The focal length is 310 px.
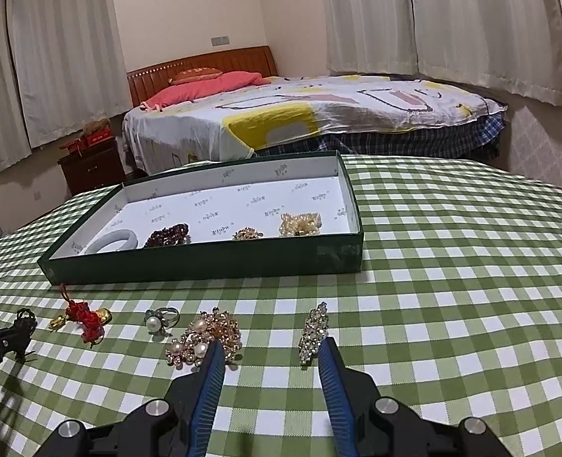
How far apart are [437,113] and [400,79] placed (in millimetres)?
851

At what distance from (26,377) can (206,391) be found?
202 millimetres

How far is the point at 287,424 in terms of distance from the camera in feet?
0.41

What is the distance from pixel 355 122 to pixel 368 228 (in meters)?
0.53

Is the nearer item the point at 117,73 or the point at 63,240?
the point at 63,240

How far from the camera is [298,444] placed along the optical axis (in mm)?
115

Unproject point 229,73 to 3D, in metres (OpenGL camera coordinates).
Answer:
(-0.383, 1.219, -2.129)

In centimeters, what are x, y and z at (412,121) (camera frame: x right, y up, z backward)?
(39.6, 33.8, -82.9)

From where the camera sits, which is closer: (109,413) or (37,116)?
(109,413)

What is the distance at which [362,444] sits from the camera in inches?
2.37

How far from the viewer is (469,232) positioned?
25.0 cm

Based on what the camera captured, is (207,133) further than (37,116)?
No

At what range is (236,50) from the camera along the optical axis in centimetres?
245.0

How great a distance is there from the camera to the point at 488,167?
449 mm

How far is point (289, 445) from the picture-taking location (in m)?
0.12

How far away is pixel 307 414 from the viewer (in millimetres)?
129

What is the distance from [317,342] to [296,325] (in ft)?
0.07
